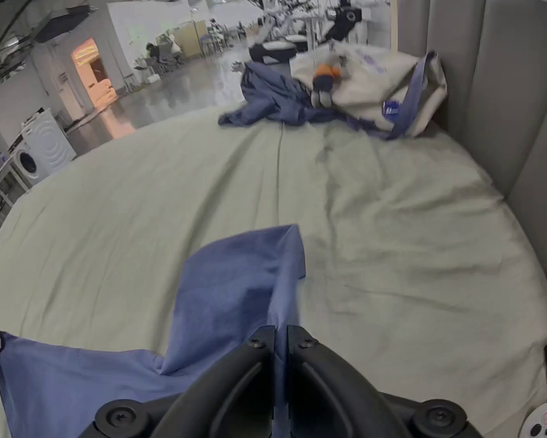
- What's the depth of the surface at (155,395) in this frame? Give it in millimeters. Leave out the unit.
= 130
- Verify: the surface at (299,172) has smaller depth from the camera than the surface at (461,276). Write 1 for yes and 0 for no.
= 0
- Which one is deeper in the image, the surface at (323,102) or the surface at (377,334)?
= surface at (323,102)
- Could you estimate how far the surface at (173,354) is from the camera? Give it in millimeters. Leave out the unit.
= 154
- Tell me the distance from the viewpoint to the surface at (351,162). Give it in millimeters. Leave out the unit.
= 319
